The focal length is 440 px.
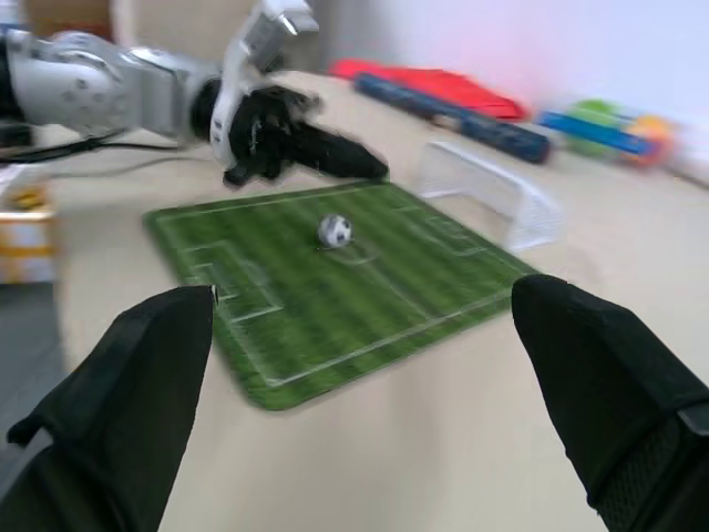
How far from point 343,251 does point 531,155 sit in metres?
0.38

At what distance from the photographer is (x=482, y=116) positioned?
616 mm

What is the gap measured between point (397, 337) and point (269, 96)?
181mm

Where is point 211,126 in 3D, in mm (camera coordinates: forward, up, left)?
(306, 95, 98)

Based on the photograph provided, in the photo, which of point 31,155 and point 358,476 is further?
point 31,155

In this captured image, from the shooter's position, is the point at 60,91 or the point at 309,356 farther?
the point at 60,91

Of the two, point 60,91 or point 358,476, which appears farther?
point 60,91

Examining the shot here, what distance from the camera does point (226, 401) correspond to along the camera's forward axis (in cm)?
18.3

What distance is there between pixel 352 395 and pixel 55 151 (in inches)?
13.20

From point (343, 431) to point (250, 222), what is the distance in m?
0.18

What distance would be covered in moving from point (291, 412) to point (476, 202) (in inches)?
11.84

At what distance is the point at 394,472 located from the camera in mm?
166

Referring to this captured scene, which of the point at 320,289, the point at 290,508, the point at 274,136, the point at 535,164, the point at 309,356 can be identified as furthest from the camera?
the point at 535,164

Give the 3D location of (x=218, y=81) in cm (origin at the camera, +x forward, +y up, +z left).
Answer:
(30.6, 12.8, 9.3)

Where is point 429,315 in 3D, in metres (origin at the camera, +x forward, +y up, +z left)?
(0.254, -0.031, -0.046)

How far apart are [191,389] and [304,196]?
0.961ft

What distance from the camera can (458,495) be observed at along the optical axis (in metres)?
0.16

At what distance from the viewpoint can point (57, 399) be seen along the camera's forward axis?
60mm

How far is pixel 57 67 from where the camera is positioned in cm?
26.9

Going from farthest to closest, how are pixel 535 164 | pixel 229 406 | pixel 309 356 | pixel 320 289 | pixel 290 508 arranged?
pixel 535 164 → pixel 320 289 → pixel 309 356 → pixel 229 406 → pixel 290 508

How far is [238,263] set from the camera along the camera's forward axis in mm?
271

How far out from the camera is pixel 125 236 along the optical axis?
278 millimetres

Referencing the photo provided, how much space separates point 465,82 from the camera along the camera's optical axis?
0.86 metres
